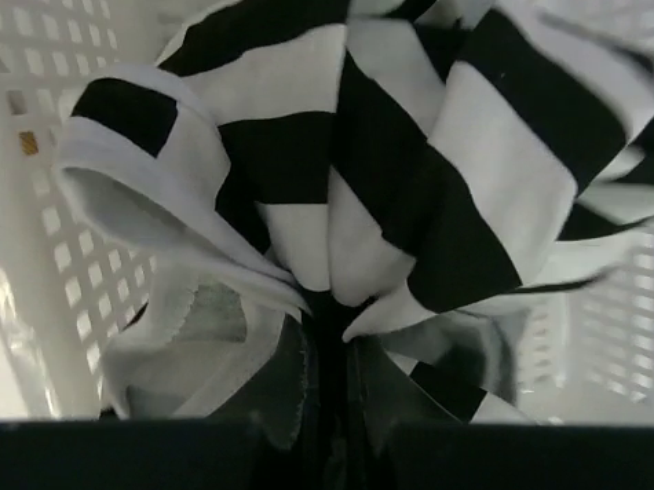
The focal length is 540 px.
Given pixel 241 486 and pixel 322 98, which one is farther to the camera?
pixel 322 98

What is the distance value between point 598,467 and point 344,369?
0.073 m

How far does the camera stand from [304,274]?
0.119m

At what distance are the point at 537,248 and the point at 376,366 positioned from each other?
0.044 metres

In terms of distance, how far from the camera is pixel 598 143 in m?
0.112

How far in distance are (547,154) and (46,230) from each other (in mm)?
128

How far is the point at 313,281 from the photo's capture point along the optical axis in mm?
119

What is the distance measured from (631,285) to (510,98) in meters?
0.180

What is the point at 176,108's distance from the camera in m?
0.117

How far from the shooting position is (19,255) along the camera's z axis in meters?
0.137

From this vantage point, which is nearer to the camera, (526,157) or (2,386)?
(526,157)

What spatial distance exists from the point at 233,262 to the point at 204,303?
0.021m

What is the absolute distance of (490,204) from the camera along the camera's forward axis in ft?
0.371

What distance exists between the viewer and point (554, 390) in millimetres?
300

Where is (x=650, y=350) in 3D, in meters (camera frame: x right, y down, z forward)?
(0.154, 0.050, 0.250)

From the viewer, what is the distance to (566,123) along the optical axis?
0.114m

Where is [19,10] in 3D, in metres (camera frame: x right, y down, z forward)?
(-0.082, -0.062, 0.145)

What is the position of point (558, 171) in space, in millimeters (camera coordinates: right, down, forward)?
(48, -15, 111)

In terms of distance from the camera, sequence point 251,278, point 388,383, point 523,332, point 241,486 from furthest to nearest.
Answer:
point 523,332 → point 251,278 → point 388,383 → point 241,486

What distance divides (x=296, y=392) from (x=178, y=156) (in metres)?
0.057

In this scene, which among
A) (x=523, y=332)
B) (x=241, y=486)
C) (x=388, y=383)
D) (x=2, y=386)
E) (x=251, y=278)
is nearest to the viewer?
(x=241, y=486)

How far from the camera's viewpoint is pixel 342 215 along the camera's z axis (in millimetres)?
123

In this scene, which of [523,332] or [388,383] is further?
[523,332]
